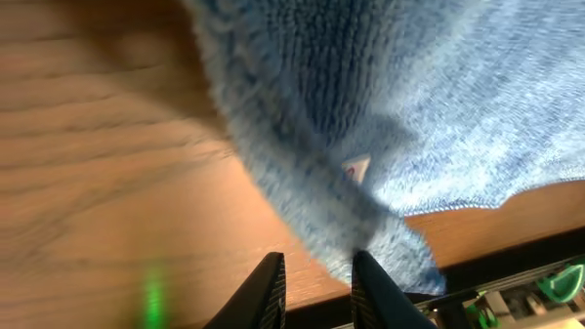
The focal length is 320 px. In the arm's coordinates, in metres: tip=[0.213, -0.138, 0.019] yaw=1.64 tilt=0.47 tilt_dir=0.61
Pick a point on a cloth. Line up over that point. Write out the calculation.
Cloth: at (389, 105)
Where the gripper would land: (296, 213)
Offset right in the picture ~ 0.030 m
Offset up in the picture ~ 0.033 m
Picture right, in the arm's axes = (cos(yaw), sin(yaw)) = (cos(1.64), sin(1.64)) = (-0.069, 0.998)
Picture up, in the arm's axes = (-sin(yaw), cos(yaw)) = (-0.998, -0.069)
Move = offset right * picture right + offset up * picture up = 0.030 * (-0.069, 0.998) + 0.033 * (-0.998, -0.069) = (-0.035, 0.028) m
Goal = tip + move = (0.213, -0.138) + (-0.035, 0.028) = (0.178, -0.110) m
Length of the move = sqrt((-0.035)**2 + 0.028**2) = 0.045 m
Already lined up (within 0.02 m)? 0.045 >= 0.02, so no
